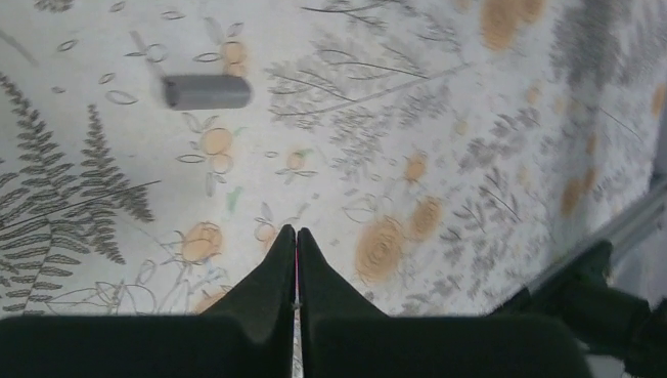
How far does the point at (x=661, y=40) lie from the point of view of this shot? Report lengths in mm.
around 499 mm
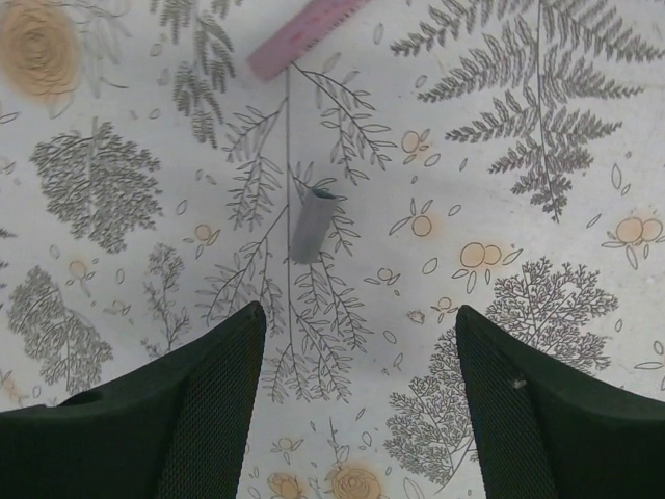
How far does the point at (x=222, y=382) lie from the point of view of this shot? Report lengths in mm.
around 107 mm
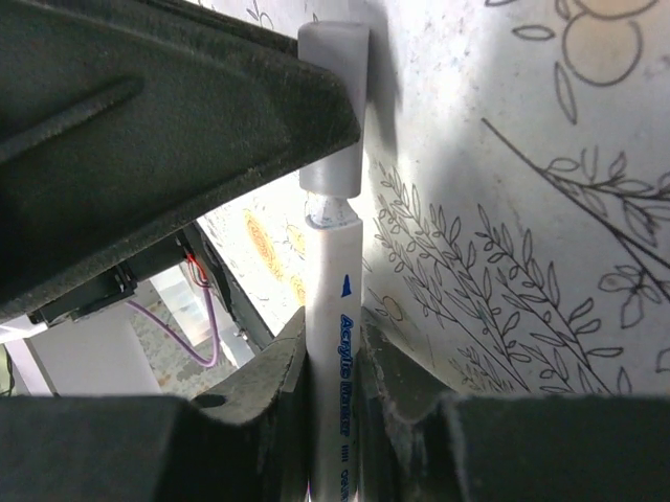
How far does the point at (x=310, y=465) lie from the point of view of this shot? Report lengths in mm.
around 105 mm
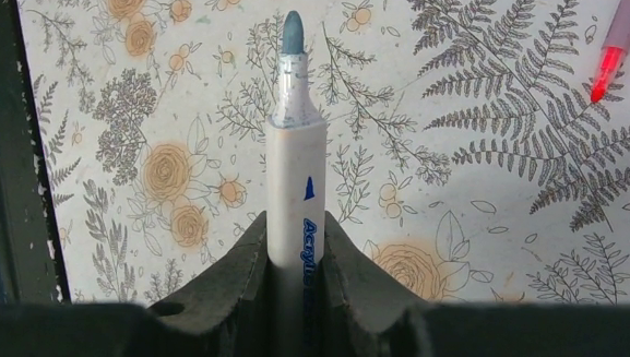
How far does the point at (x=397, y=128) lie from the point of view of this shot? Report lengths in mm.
around 262 mm
